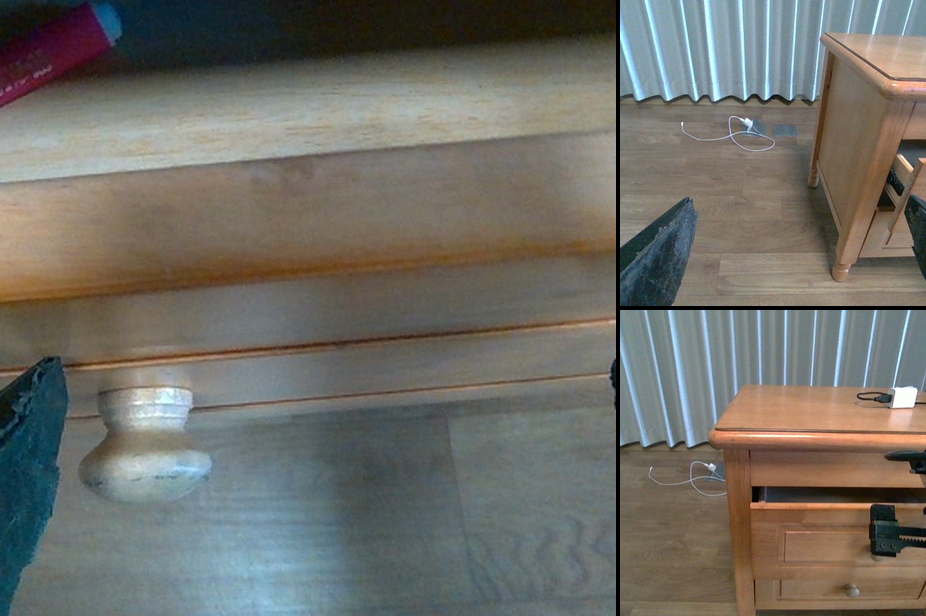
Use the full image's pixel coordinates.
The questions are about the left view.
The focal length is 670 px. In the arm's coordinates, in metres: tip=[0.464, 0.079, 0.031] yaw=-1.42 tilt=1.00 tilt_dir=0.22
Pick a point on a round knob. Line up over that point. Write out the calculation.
Round knob: pixel (147, 444)
Spot straight below the gripper: (329, 370)
Error right in the image ≈ -0.030 m
Error up in the image ≈ -0.010 m
Image right, in the arm's axes = (cos(yaw), sin(yaw)) = (cos(-1.42), sin(-1.42)) = (0.150, -0.989)
Image up, in the arm's axes = (-sin(yaw), cos(yaw)) = (0.989, 0.150)
Move = error right × image right + error up × image up = -0.030 × (0.150, -0.989) + (-0.010) × (0.989, 0.150) = (-0.014, 0.028) m
Goal = tip + move = (0.464, 0.079) + (-0.014, 0.028) = (0.450, 0.107) m
Distance to move = √((-0.014)² + 0.028²) = 0.031 m
Lined up before moving (within 0.02 m)? 0.031 ≥ 0.02, so no
